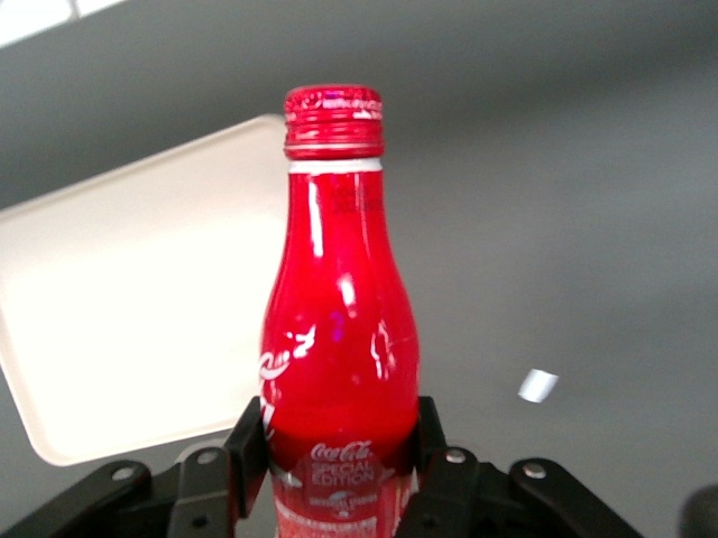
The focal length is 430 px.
Question: Please identify which of pixel (456, 415) and the coke bottle @ (339, 349) is nearest the camera. Reply in plain English.
Answer: It looks like the coke bottle @ (339, 349) is nearer.

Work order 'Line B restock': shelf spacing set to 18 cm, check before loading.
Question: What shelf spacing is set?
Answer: The shelf spacing is set to 18 cm.

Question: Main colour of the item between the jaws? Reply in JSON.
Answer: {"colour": "red"}

Question: 10 centimetres — is pixel (649, 133) closer than that to the camera?
Answer: No.

Question: depth from camera for pixel (277, 219)
Reply in plain English.
Answer: 38.3 centimetres, roughly.

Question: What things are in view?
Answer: Coca-Cola bottle, pale tray-like object, black gripper jaws, small white patch.

Question: What's nearer the camera in this picture, pixel (546, 481) or pixel (491, 289)? Reply in plain English.
Answer: Pixel (546, 481) is nearer.

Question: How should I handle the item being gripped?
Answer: Hold gently and keep upright.

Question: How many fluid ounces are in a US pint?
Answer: There are 16 US fluid ounces in a US pint.

